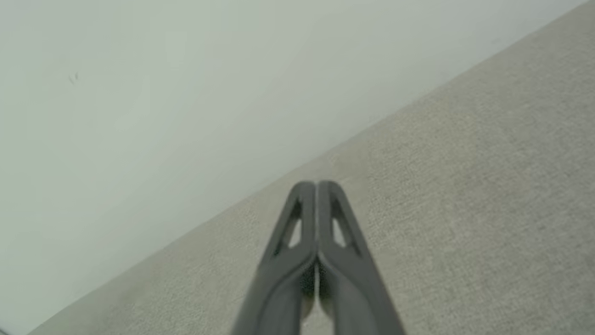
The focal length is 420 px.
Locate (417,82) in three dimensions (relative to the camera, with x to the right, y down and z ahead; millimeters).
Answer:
(179, -127, 618)

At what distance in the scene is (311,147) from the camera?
680mm

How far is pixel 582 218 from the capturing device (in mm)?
214

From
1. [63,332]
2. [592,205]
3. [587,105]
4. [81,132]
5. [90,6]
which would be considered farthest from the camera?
[81,132]

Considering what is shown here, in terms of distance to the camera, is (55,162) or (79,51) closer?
(79,51)

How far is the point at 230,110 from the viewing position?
66.4 centimetres

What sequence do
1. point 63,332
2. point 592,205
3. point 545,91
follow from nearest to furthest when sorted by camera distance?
point 592,205, point 545,91, point 63,332

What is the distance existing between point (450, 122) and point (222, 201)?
0.480 m

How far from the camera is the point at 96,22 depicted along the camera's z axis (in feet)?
2.019

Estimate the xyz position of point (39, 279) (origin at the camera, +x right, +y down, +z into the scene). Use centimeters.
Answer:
(-55.1, 23.9, 89.5)

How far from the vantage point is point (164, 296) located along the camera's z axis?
43.0 cm

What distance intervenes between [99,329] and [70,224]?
0.407 meters

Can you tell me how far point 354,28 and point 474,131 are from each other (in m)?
0.315

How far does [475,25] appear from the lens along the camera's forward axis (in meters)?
0.574

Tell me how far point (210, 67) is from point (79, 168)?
12.39 inches

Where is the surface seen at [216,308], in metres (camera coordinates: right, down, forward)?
(-0.069, 0.118, 0.352)

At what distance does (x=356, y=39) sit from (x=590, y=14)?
0.961ft

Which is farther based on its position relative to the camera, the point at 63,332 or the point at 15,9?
the point at 15,9

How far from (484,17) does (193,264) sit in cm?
49.9

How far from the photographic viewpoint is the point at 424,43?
0.591 m

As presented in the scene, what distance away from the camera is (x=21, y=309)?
95.6cm

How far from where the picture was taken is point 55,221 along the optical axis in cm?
80.6

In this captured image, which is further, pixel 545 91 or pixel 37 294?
pixel 37 294
